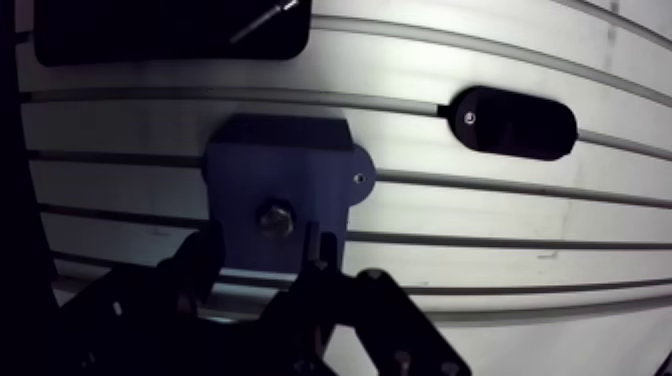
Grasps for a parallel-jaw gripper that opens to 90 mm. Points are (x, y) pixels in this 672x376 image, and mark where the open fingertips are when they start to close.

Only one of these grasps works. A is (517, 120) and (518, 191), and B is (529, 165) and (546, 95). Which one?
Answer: B

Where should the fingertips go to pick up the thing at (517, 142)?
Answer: [[523, 171], [541, 87]]

